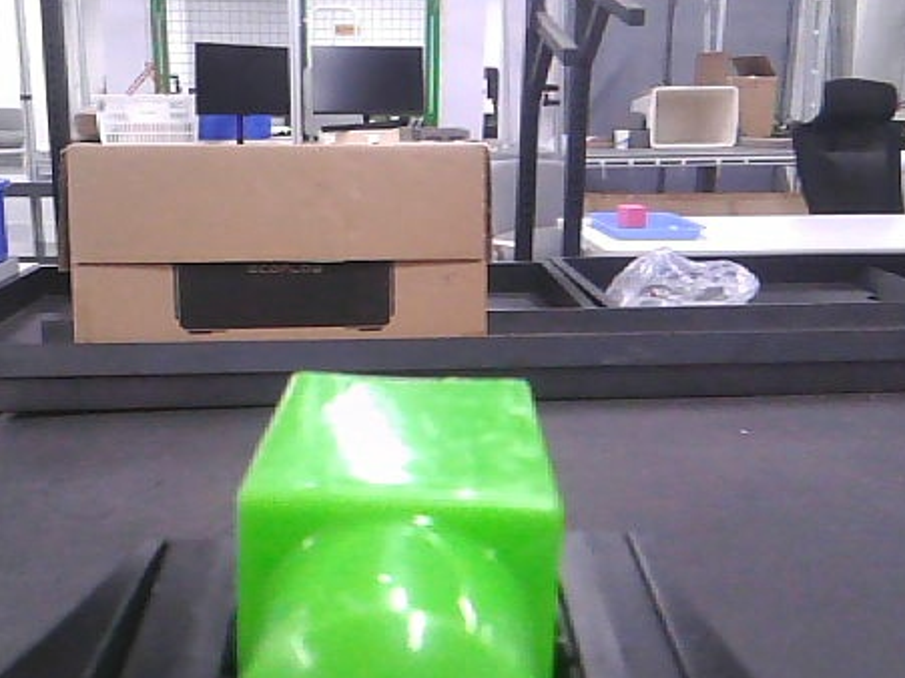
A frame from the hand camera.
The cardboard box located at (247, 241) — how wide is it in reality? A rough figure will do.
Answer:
209 millimetres
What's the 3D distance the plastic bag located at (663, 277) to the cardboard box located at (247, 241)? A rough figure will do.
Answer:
1015 millimetres
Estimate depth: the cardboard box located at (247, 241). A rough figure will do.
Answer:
1073 millimetres
